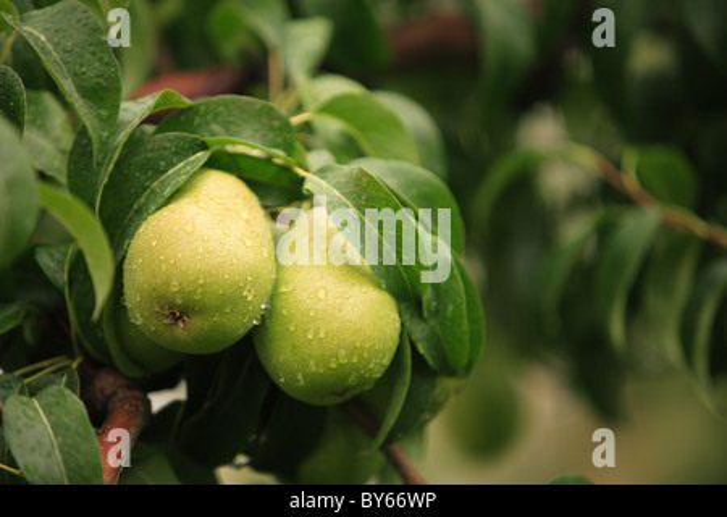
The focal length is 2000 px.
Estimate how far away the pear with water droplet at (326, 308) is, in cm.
80.6
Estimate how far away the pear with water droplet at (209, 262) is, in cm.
79.1
